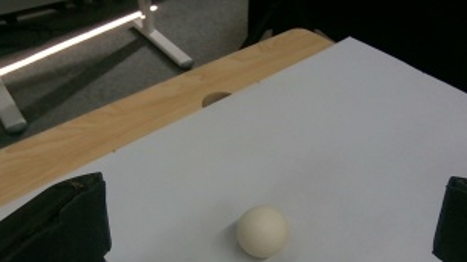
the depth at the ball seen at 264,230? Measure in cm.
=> The depth is 24.5 centimeters.
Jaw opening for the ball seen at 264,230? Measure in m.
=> Just about 0.041 meters.
